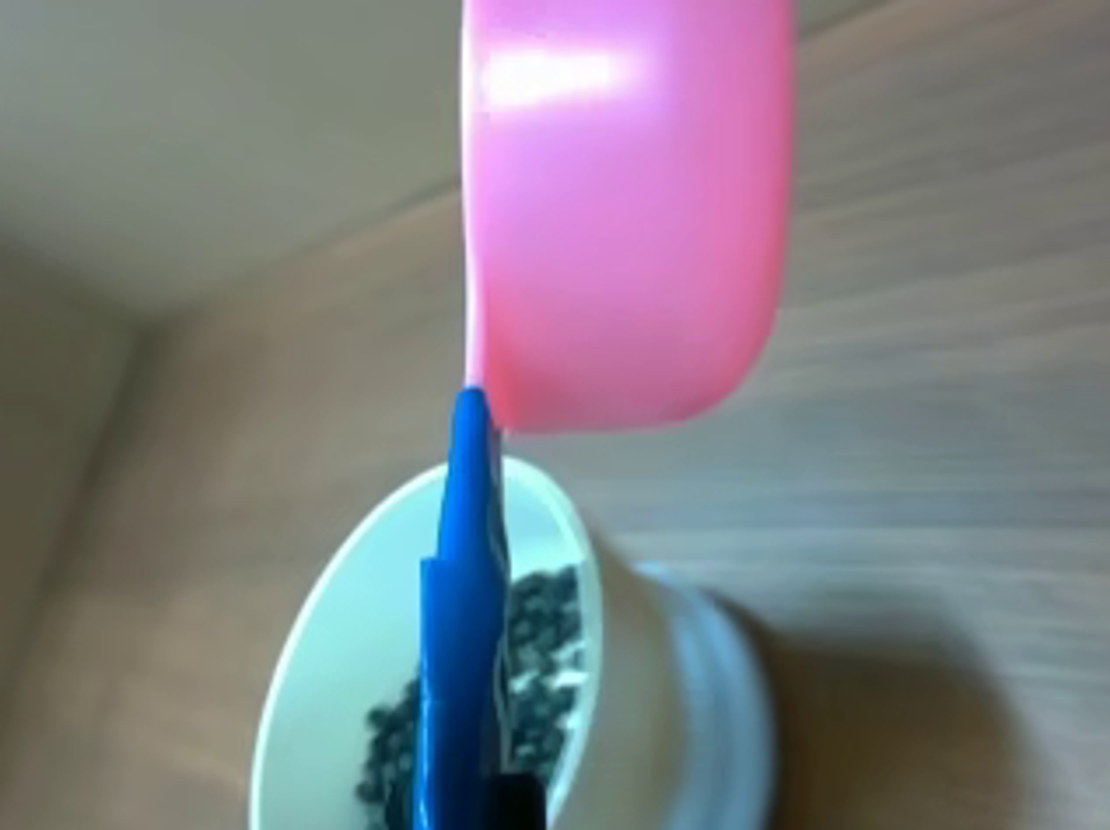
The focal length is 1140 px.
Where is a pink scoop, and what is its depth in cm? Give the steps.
Position in the image: (625, 43)
Opposite edges: (463, 159), (789, 159)
Apparent span = 789 − 463 = 326 px
Physical span ≈ 3.5 cm
Distance = focal length × physical span / apparent span = 1140 × 3.5 / 326 = 12.2 cm
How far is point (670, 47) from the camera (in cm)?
11.5
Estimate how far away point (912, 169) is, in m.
0.412
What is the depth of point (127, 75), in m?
0.684
